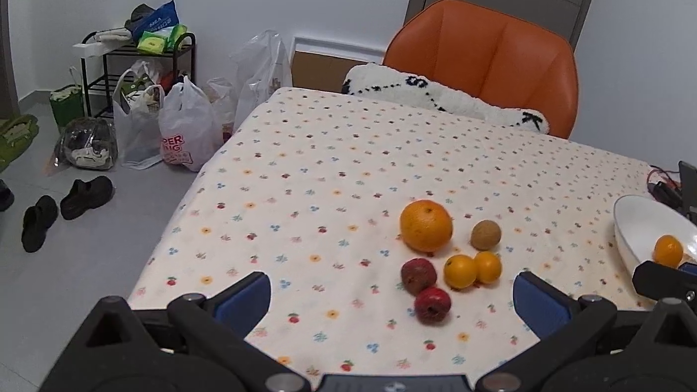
Give an estimate of the distance between the white bowl @ (644,219) and the flower-print cloth @ (302,199). Use m. Leave out the unit. 0.400
Give an estimate of the distance between the red fruit @ (431,305) and the large orange @ (426,224). Use m. Leave out the unit. 0.070
Report the depth value at the large orange @ (426,224). Use m. Leave out the unit. 0.281
narrower than 0.01 m, the red fruit @ (431,305)? Reply YES or NO. NO
Which one is more distant from the lens: the flower-print cloth @ (302,199) or the red fruit @ (431,305)? flower-print cloth
